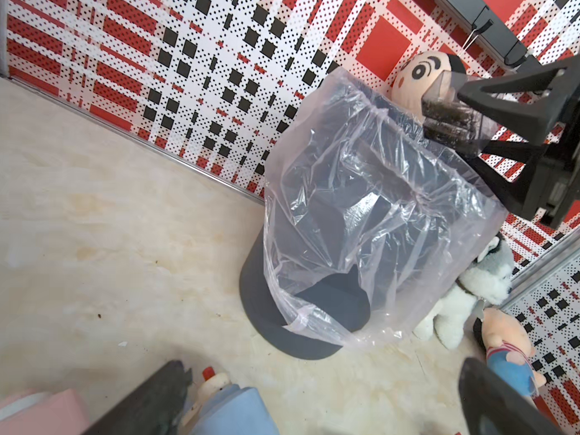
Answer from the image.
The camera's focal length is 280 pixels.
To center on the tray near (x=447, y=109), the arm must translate right.
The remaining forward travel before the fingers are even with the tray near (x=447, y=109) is 19.9 centimetres.
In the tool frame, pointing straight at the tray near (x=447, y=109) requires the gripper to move up.
